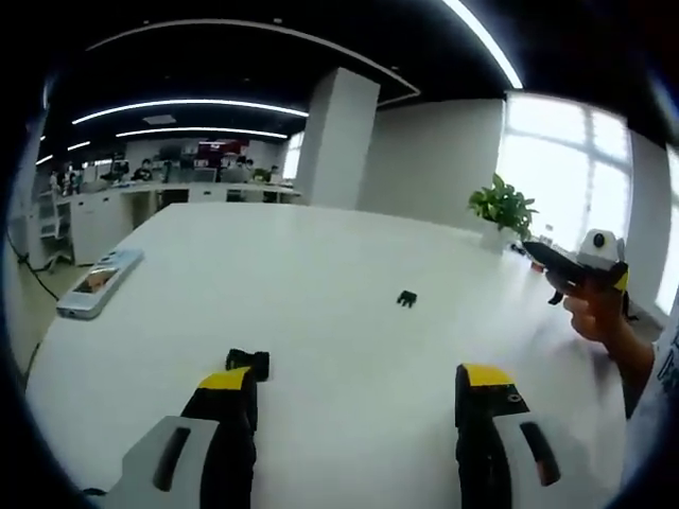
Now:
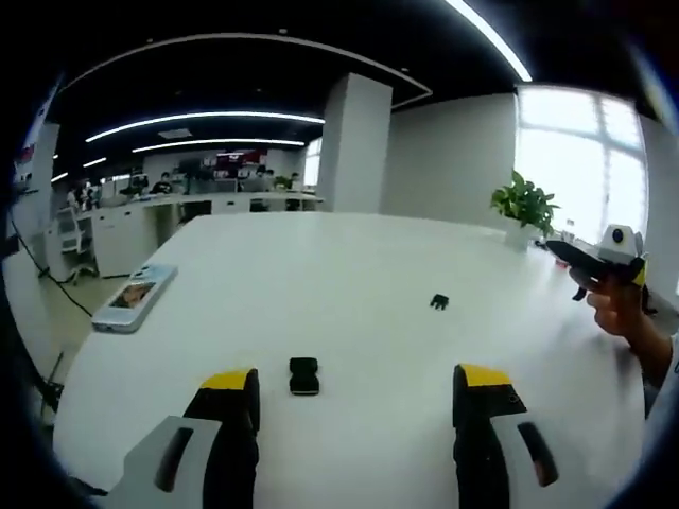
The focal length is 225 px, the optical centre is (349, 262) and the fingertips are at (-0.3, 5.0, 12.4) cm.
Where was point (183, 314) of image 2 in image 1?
[143, 300]
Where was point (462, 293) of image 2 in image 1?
[433, 292]
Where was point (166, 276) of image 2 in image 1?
[130, 261]
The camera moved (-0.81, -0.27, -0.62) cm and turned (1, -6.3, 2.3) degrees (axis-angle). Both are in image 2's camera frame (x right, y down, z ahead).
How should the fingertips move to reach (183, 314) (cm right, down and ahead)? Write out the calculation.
Same point in image 1: (143, 300)
Lens distortion: too large to triangulate
Estimated depth ≈ 15.7 cm
Right of the camera ≈ -14.9 cm
Down from the camera ≈ 4.7 cm
From the fingertips = (right, down, depth) - fingertips = (-14.9, 4.7, 15.7) - (-0.3, 5.0, 12.4) = (-14.6, -0.3, 3.3) cm
Between the fingers? no
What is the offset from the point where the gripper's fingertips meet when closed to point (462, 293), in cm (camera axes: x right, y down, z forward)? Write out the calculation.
Same point in image 1: (433, 292)
Lens distortion: small
With the camera's turn undone = (433, 292) rotated by (-1, 6.3, -2.3) degrees = (464, 294)
Shift in x = 464 - 462 = 2 px, too small to triangulate
Estimated depth ≈ 26.9 cm
Right of the camera ≈ 15.0 cm
Down from the camera ≈ 4.1 cm
From the fingertips = (right, down, depth) - fingertips = (15.0, 4.1, 26.9) - (-0.3, 5.0, 12.4) = (15.3, -0.9, 14.5) cm
Between the fingers? no
